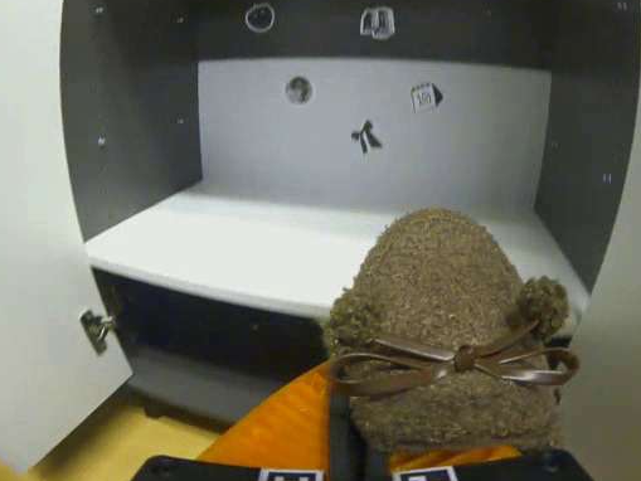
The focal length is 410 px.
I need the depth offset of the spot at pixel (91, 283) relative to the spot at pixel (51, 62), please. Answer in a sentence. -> The front-to-back separation from the spot at pixel (51, 62) back to the spot at pixel (91, 283) is 0.114m.
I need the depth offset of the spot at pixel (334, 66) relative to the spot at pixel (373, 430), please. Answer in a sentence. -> The front-to-back separation from the spot at pixel (373, 430) back to the spot at pixel (334, 66) is 0.380m.
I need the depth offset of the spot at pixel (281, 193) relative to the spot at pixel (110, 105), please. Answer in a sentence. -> The front-to-back separation from the spot at pixel (110, 105) back to the spot at pixel (281, 193) is 0.182m.
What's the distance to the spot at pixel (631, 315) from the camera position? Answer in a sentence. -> The spot at pixel (631, 315) lies at roughly 0.189m from the camera.
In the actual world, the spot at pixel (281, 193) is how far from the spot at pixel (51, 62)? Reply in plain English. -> Straight-line distance, the spot at pixel (281, 193) to the spot at pixel (51, 62): 0.361m.
